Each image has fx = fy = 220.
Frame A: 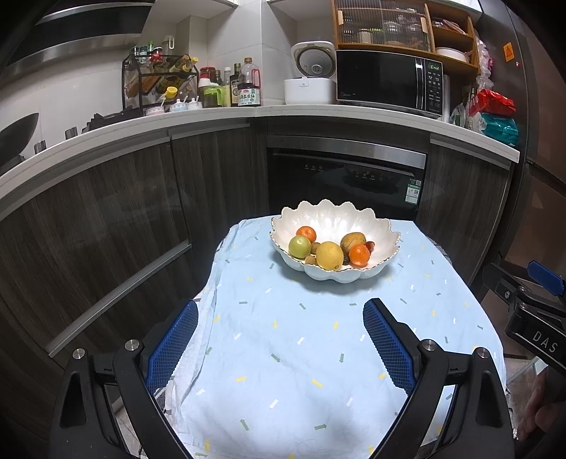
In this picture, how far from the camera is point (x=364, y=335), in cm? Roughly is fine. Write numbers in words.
thirty centimetres

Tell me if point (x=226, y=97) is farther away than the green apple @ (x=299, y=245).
yes

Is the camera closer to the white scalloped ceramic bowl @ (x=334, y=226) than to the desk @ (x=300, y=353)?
no

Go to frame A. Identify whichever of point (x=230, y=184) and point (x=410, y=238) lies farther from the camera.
point (x=230, y=184)

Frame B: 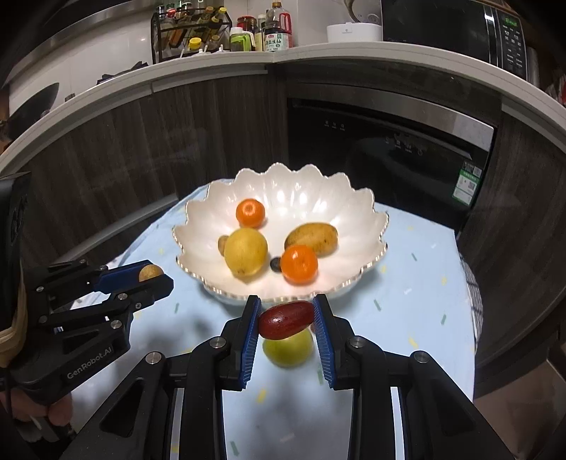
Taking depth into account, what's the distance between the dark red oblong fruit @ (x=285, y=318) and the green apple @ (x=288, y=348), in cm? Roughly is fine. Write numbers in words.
nine centimetres

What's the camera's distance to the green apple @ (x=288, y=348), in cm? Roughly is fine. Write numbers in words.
seventeen centimetres

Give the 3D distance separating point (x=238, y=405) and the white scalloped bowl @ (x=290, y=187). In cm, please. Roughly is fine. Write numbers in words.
thirty-four centimetres

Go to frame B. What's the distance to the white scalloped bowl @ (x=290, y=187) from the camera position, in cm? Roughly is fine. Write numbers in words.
thirty-eight centimetres

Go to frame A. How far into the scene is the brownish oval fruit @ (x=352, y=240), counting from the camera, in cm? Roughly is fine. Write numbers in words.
forty-six centimetres

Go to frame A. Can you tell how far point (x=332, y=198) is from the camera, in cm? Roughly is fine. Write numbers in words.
seventy-eight centimetres

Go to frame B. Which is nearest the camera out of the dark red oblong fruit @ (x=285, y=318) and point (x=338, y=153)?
the dark red oblong fruit @ (x=285, y=318)

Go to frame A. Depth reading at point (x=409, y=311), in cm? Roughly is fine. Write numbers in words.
thirty-two centimetres

